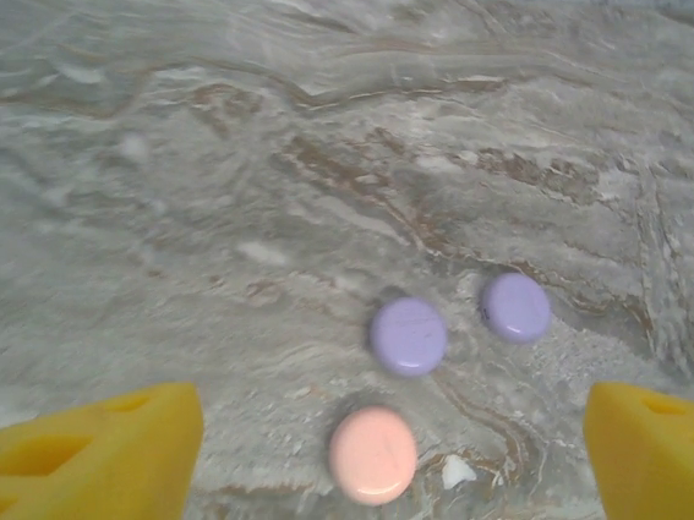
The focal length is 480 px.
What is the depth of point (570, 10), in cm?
54.0
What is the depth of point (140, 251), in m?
0.29
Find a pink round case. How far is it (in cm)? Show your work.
Position in the image: (373, 454)
Opposite edges: (351, 412), (394, 498)
Apparent size = sqrt((394 - 351)^2 + (498 - 412)^2) = 96 px
True size ≈ 4.9 cm
Distance = focal length * true size / apparent size = 480 * 4.9 / 96 = 24.5 cm
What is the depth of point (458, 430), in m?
0.30
